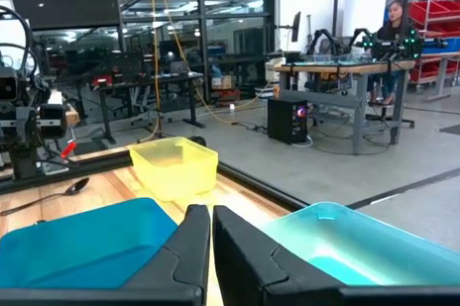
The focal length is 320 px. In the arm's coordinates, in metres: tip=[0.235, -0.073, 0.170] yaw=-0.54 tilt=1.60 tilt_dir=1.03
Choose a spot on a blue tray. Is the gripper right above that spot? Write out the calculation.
Blue tray: at (364, 252)
Going straight down, the gripper lands: below the picture
Gap right in the picture ~ 0.173 m
Gap up in the picture ~ 0.205 m
Picture right, in the arm's axes = (cos(yaw), sin(yaw)) = (cos(-0.54), sin(-0.54)) = (0.858, -0.514)
Picture up, in the arm's axes = (-sin(yaw), cos(yaw)) = (0.514, 0.858)
Move = gap right * picture right + gap up * picture up = 0.173 * (0.858, -0.514) + 0.205 * (0.514, 0.858) = (0.254, 0.087) m
Target = tip + move = (0.235, -0.073) + (0.254, 0.087) = (0.489, 0.014) m
Length of the move = sqrt(0.254**2 + 0.087**2) = 0.268 m
Lined up (within 0.02 m)? 0.268 >= 0.02, so no
